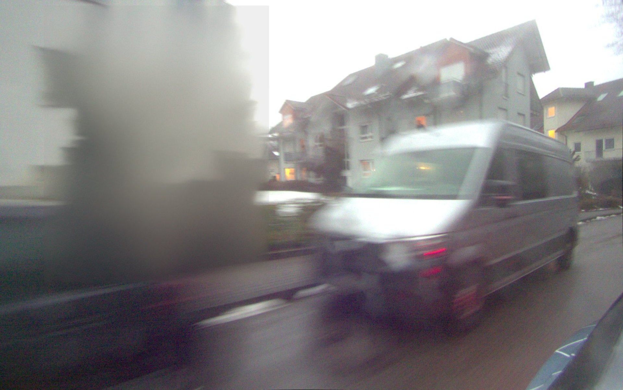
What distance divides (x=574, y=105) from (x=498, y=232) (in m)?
48.6

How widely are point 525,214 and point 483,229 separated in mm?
1282

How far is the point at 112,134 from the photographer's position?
347 inches

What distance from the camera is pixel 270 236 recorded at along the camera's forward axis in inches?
251

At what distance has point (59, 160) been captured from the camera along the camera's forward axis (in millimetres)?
8145

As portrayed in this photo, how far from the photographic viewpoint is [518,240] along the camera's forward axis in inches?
171

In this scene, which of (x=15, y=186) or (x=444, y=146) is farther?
(x=15, y=186)

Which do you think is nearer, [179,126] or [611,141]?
[179,126]

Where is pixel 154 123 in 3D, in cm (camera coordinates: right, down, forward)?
(-449, -191, 947)

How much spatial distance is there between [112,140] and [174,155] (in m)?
1.66

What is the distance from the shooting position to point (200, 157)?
405 inches

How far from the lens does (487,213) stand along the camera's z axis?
3766mm

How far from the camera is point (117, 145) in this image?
8.90 meters

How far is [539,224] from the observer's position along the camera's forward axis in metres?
4.82

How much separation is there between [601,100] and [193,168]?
4922 cm

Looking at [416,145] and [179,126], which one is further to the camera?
[179,126]

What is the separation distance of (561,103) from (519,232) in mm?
47154

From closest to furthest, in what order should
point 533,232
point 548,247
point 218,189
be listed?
point 533,232
point 548,247
point 218,189

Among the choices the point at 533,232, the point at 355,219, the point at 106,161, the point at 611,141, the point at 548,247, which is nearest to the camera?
the point at 355,219

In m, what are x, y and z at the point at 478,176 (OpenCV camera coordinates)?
(2.00, -0.16, 3.76)

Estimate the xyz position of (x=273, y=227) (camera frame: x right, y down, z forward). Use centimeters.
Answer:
(-71, 72, 669)

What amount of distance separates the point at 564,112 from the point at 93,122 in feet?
163

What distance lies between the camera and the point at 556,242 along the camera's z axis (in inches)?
222
